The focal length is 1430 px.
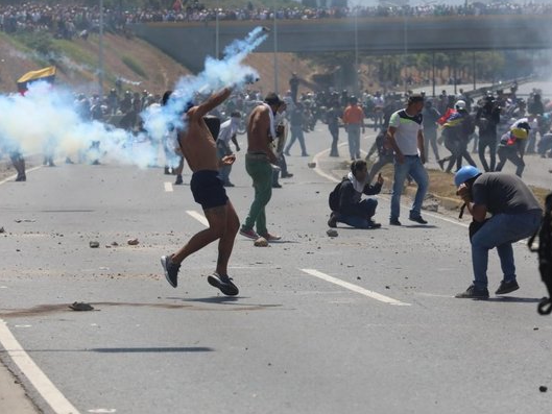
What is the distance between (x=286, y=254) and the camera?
53.8ft

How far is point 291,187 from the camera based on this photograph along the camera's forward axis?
29145 mm

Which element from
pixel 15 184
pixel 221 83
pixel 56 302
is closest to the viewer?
pixel 56 302

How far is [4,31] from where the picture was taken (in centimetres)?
7386

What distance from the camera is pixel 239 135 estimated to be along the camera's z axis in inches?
2273

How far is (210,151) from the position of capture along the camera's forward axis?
12651 mm

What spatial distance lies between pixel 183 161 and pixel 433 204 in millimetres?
9214

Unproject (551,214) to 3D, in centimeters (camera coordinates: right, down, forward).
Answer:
(97, 3, 504)

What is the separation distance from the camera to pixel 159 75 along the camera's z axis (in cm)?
7825

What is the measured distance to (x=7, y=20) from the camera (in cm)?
7343

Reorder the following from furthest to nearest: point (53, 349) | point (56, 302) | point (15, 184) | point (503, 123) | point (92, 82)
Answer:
point (92, 82)
point (503, 123)
point (15, 184)
point (56, 302)
point (53, 349)

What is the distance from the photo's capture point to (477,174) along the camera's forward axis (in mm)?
11923

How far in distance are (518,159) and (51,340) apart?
72.4 feet

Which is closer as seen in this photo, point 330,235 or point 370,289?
point 370,289

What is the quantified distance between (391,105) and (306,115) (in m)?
20.1

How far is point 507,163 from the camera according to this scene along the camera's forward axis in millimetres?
40691

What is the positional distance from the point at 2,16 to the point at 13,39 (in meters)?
1.27

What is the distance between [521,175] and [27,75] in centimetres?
1198

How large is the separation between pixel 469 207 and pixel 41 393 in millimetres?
4940

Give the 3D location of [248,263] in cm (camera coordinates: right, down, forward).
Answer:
(-29, 61, 1543)

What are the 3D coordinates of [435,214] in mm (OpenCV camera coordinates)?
(2527, 116, 22682)

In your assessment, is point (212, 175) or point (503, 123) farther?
point (503, 123)

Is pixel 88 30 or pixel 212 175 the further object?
pixel 88 30
